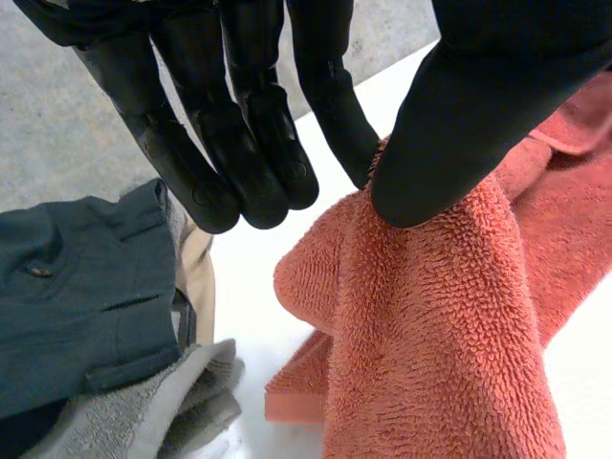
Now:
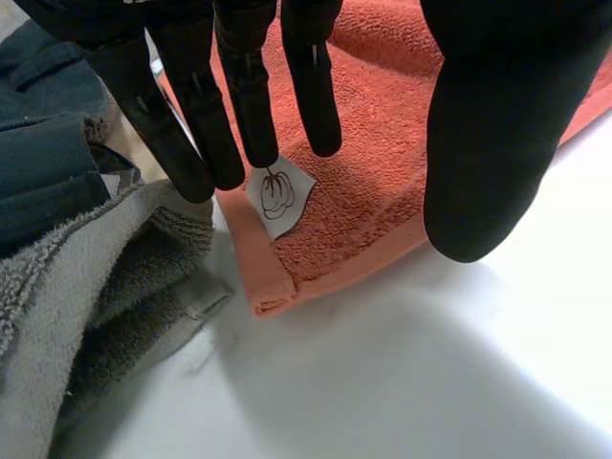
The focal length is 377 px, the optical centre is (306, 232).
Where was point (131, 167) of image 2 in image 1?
[186, 302]
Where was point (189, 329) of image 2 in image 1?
[214, 431]
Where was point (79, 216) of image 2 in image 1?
[166, 369]
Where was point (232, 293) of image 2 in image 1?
[241, 411]
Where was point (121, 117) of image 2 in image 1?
[182, 253]
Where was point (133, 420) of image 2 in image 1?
out of view
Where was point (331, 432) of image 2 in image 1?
out of view
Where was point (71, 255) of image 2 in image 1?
[161, 393]
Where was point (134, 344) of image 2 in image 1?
[181, 438]
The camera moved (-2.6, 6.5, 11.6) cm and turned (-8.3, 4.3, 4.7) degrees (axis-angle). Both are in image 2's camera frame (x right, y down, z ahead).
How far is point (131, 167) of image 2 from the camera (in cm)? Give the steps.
Match in image 1: (186, 302)
Lens distortion: small
Corrected for the turn = (186, 302) rotated by (8.3, -4.3, -4.7) degrees = (161, 259)
Disparity in y = 259 - 167 = 92 px
Pixels from centre = 259 - 232 = 27 px
Depth = (focal length * move down - pixels from centre * move ahead) / disparity = (377 * 6.5 - 27 * 11.6) / 92 = (2450.5 - 313.2) / 92 = 2137.3 / 92 = 23.2 cm
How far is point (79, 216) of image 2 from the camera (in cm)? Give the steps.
Match in image 1: (166, 369)
Lens distortion: small
Corrected for the turn = (166, 369) rotated by (8.3, -4.3, -4.7) degrees = (149, 325)
Disparity in y = 325 - 216 = 109 px
Pixels from centre = 325 - 232 = 93 px
Depth = (focal length * move down - pixels from centre * move ahead) / disparity = (377 * 6.5 - 93 * 11.6) / 109 = (2450.5 - 1078.8) / 109 = 1371.7 / 109 = 12.6 cm
